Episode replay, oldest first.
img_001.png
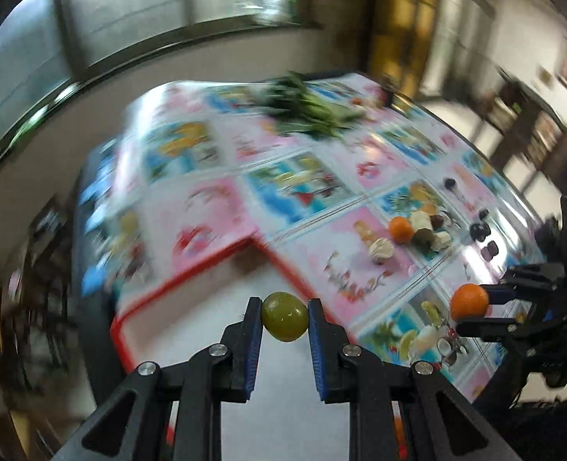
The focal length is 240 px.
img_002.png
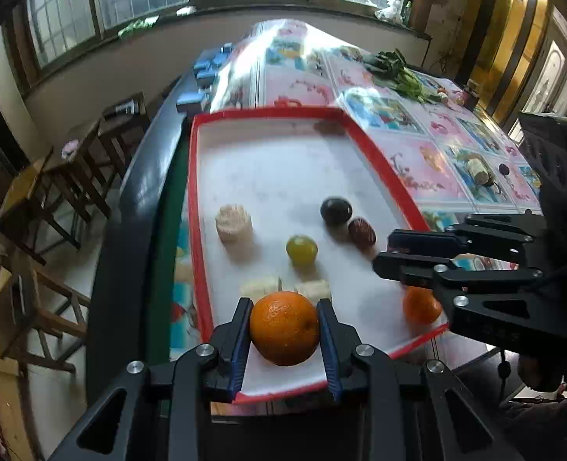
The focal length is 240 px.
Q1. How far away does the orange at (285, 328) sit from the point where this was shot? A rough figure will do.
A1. I'd estimate 0.09 metres.

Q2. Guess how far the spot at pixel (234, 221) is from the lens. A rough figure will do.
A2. About 0.19 metres.

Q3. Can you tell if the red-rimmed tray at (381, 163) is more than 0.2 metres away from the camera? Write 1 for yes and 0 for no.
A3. 1

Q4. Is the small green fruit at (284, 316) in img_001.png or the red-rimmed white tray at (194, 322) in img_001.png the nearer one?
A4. The small green fruit, it seems.

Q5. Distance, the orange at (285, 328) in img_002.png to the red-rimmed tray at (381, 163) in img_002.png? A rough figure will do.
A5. About 0.23 metres apart.

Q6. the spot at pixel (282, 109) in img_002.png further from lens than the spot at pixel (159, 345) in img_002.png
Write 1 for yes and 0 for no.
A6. 1

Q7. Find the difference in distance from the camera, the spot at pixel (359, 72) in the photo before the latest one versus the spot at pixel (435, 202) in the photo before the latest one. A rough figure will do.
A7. 0.33 metres.

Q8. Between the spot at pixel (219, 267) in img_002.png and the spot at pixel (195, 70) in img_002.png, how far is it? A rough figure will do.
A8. Roughly 0.46 metres in a straight line.

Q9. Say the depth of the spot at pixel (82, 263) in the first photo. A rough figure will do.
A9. Maybe 0.28 metres.

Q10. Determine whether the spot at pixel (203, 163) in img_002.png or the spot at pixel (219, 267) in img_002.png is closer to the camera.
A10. The spot at pixel (219, 267) in img_002.png is closer.

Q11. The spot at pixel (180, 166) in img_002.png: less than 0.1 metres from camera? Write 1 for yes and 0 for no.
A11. 0

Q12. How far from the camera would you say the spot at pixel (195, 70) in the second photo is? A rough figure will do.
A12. That's 0.41 metres.

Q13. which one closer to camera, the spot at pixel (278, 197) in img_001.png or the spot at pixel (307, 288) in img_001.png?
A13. Looks like the spot at pixel (307, 288) in img_001.png.

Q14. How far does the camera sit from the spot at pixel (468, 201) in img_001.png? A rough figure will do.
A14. Its depth is about 0.35 metres.

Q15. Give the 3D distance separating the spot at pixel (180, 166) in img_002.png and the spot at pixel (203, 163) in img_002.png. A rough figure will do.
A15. 0.04 metres or so.

